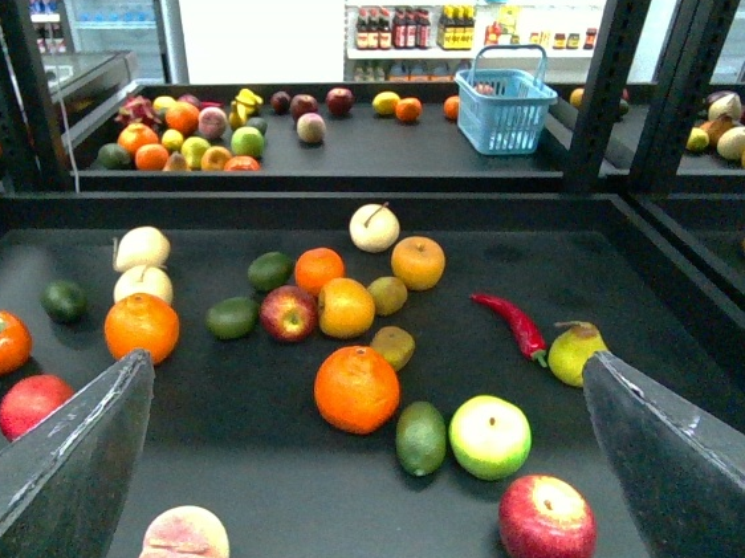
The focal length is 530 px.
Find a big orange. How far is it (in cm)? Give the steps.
Pixel: (357, 389)
Edge pixels: (326, 360), (386, 420)
Apparent size = sqrt((386 - 326)^2 + (420 - 360)^2) = 85 px
Actual size: about 9.5 cm
Depth = focal length * actual size / apparent size = 530 * 9.5 / 85 = 59.2 cm
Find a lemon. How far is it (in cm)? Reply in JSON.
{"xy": [386, 104], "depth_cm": 177.6}
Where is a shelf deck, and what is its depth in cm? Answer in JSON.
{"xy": [241, 456], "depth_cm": 59.4}
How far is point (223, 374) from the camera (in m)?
0.705
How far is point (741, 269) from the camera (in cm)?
92.0
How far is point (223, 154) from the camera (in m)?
1.302
